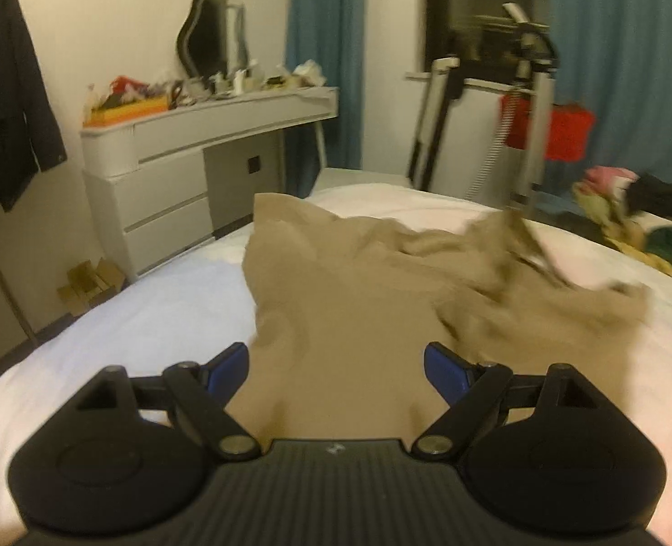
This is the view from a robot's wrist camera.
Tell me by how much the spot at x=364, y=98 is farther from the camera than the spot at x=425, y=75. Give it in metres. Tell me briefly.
Roughly 0.24 m.
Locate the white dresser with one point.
x=173, y=167
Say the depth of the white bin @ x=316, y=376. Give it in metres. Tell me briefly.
No white bin in view, so I can't say.
